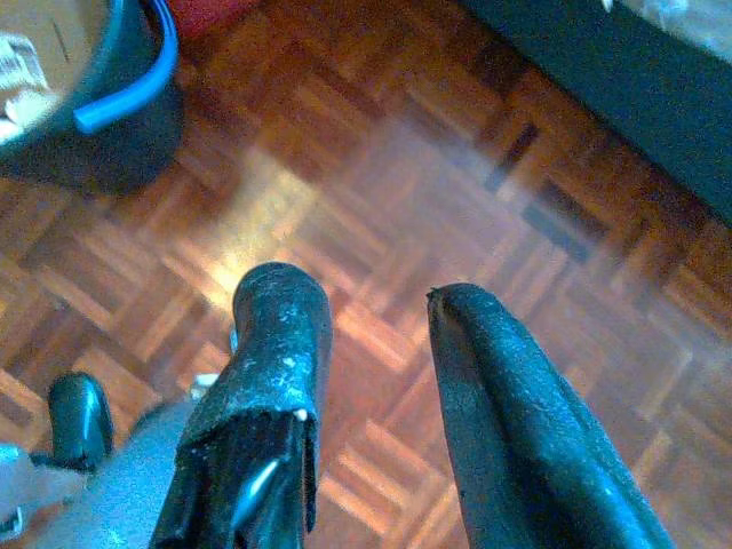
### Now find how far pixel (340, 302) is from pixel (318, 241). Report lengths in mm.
Around 95 mm, point to point.

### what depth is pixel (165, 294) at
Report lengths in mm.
Looks like 659 mm.

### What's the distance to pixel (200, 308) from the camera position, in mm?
Maybe 665 mm.

